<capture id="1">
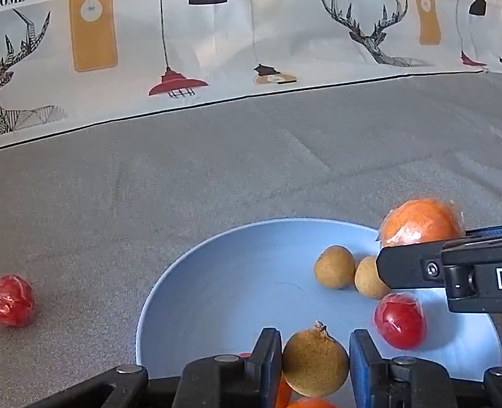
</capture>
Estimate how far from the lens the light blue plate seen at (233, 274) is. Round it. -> I'd estimate 0.28 metres.
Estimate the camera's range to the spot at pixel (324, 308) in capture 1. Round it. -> Depth: 0.27 metres.
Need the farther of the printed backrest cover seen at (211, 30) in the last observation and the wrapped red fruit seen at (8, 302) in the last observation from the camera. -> The printed backrest cover is the more distant one.
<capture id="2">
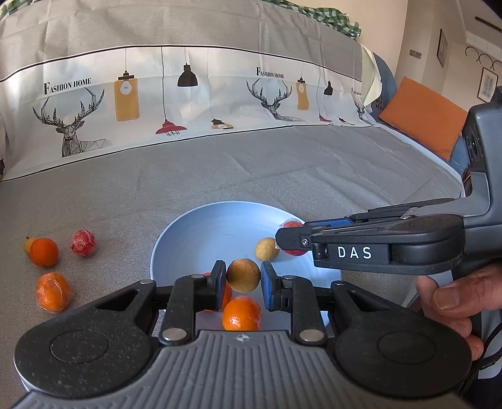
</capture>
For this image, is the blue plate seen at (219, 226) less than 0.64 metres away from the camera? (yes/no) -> Yes.
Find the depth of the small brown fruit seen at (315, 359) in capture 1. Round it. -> 0.13 metres.
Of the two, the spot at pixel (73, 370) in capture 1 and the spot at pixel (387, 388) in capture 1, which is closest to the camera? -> Should be the spot at pixel (387, 388) in capture 1.
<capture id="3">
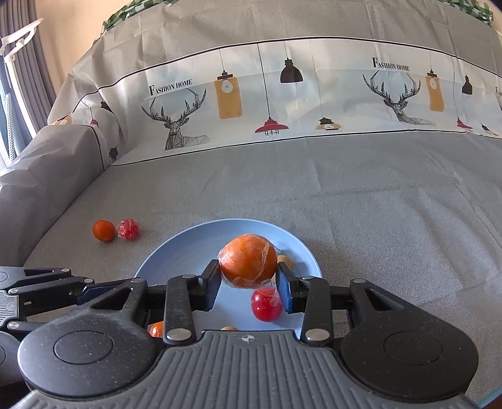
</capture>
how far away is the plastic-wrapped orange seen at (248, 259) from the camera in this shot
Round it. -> The plastic-wrapped orange seen at (248, 259) sits about 0.13 metres away.
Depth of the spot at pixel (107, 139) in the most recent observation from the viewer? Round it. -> Looks like 0.55 metres.
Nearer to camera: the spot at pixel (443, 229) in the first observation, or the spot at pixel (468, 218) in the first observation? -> the spot at pixel (443, 229) in the first observation
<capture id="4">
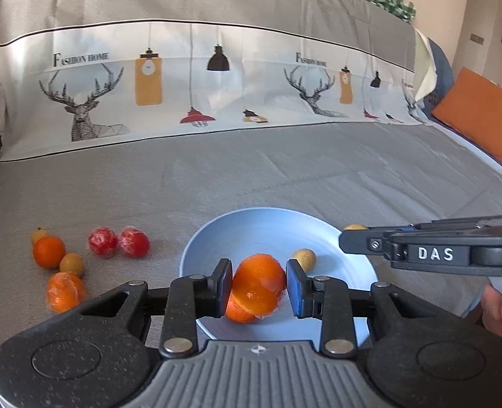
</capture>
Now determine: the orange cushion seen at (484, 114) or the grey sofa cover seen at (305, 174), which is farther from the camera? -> The orange cushion is deeper.
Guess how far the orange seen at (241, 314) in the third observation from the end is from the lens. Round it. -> The camera is 0.17 metres from the orange seen at (241, 314) in the third observation from the end.
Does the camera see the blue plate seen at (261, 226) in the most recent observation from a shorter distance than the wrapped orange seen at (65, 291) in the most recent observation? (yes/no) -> No.
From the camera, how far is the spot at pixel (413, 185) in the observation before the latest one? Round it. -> It's roughly 0.31 metres from the lens.
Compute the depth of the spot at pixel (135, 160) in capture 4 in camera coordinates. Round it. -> The depth is 0.42 metres.
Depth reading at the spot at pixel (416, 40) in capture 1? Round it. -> 0.77 metres from the camera.
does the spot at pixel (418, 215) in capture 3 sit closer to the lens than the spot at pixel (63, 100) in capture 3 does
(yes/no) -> Yes.
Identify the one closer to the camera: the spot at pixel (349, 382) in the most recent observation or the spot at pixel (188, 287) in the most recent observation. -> the spot at pixel (349, 382) in the most recent observation
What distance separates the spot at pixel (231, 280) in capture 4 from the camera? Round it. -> Somewhere near 0.13 metres.
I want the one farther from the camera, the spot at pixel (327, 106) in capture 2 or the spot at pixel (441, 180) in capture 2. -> Farther: the spot at pixel (327, 106) in capture 2
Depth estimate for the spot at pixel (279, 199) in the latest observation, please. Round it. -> Roughly 0.40 metres from the viewpoint.
